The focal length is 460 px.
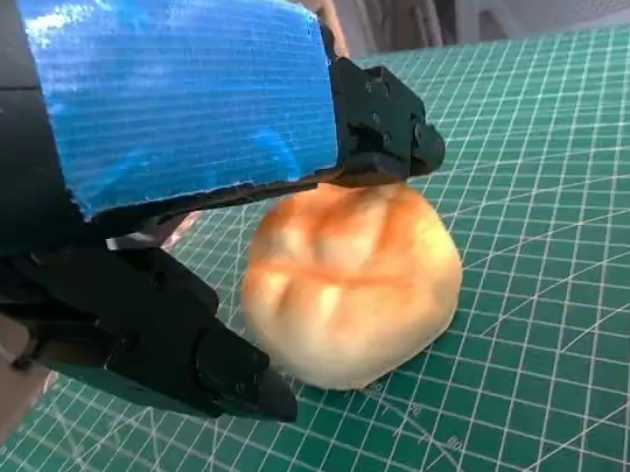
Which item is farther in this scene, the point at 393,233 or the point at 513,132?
the point at 513,132

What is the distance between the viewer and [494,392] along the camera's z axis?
13.4cm

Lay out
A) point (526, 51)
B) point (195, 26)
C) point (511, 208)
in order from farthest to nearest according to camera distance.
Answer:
point (526, 51), point (511, 208), point (195, 26)

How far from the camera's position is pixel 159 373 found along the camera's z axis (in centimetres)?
8.1

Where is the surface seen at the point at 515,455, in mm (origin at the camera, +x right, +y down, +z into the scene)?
(54, 60, 119)

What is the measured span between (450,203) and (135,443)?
0.159 meters

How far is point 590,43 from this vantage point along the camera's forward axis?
0.863 feet

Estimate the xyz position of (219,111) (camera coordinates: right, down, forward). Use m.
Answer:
(-0.014, -0.018, 0.068)

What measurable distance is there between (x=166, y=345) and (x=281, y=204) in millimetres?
83

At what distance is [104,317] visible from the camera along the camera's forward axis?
2.93 inches

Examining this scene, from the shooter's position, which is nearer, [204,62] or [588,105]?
[204,62]

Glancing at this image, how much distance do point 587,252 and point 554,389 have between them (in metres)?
0.057

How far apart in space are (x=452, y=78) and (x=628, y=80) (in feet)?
0.318

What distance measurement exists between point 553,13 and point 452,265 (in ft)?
2.286

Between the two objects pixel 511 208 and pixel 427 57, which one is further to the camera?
pixel 427 57

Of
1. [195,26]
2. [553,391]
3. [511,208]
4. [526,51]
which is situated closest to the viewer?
[195,26]

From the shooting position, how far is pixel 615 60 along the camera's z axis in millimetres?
243

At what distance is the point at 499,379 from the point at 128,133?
0.411 feet

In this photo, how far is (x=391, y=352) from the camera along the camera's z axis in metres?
0.133

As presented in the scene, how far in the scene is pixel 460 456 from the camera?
0.406ft

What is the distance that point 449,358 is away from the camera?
0.483 feet

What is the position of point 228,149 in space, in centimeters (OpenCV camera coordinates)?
(-1.3, -1.3, 6.9)

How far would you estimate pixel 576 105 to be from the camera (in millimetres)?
225
